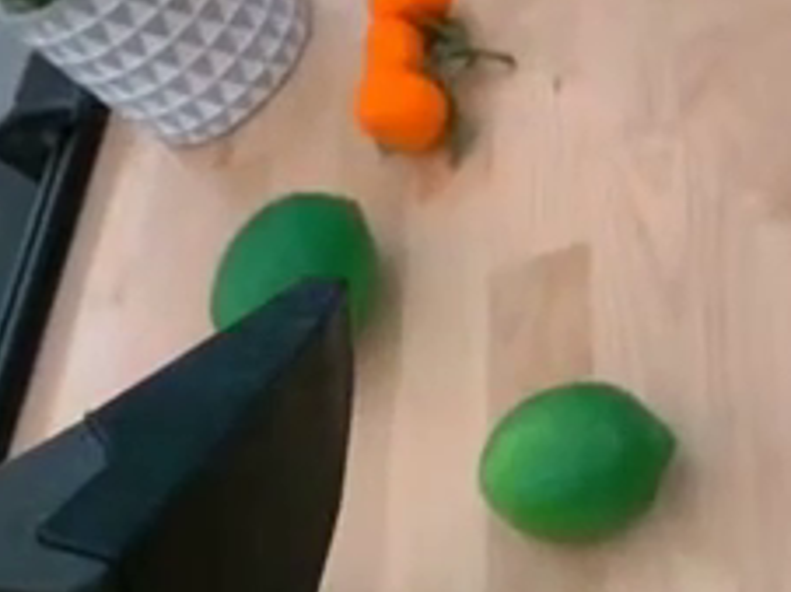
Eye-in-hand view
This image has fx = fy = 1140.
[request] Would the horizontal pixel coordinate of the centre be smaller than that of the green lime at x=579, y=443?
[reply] yes
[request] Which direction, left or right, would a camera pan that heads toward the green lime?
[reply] right
